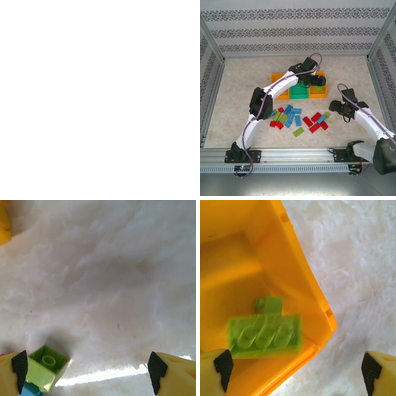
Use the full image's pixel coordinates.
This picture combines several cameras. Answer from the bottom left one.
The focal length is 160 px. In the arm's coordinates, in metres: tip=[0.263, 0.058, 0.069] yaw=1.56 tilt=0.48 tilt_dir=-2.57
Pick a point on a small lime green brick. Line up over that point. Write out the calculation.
Small lime green brick: pixel (47, 365)
Where the gripper would land: (104, 333)
Offset right in the image ≈ -0.048 m
Offset up in the image ≈ -0.026 m
Image right, in the arm's axes = (cos(yaw), sin(yaw)) = (cos(1.56), sin(1.56)) = (0.011, 1.000)
Image up, in the arm's axes = (-sin(yaw), cos(yaw)) = (-1.000, 0.011)
Move = offset right × image right + offset up × image up = -0.048 × (0.011, 1.000) + (-0.026) × (-1.000, 0.011) = (0.025, -0.048) m
New position = tip + move = (0.263, 0.058) + (0.025, -0.048) = (0.288, 0.010) m
Distance to move = √(0.025² + (-0.048)²) = 0.054 m
Already lined up (within 0.02 m)? 0.054 ≥ 0.02, so no
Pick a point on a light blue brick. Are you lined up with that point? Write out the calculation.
Light blue brick: pixel (29, 390)
Where the gripper would land: (104, 333)
Offset right in the image ≈ -0.063 m
Offset up in the image ≈ -0.048 m
Image right, in the arm's axes = (cos(yaw), sin(yaw)) = (cos(1.56), sin(1.56)) = (0.011, 1.000)
Image up, in the arm's axes = (-sin(yaw), cos(yaw)) = (-1.000, 0.011)
Move = offset right × image right + offset up × image up = -0.063 × (0.011, 1.000) + (-0.048) × (-1.000, 0.011) = (0.047, -0.064) m
New position = tip + move = (0.263, 0.058) + (0.047, -0.064) = (0.310, -0.006) m
Distance to move = √(0.047² + (-0.064)²) = 0.079 m
Lined up (within 0.02 m)? 0.079 ≥ 0.02, so no
